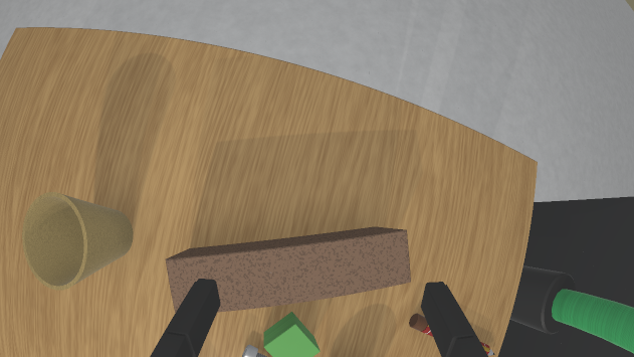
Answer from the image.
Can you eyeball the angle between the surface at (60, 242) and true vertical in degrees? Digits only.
6
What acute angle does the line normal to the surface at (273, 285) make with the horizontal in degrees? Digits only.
90
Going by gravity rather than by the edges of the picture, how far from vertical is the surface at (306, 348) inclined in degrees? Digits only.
89
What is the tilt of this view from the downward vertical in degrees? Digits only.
12
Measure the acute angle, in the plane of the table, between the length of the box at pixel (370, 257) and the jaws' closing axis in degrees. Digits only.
7
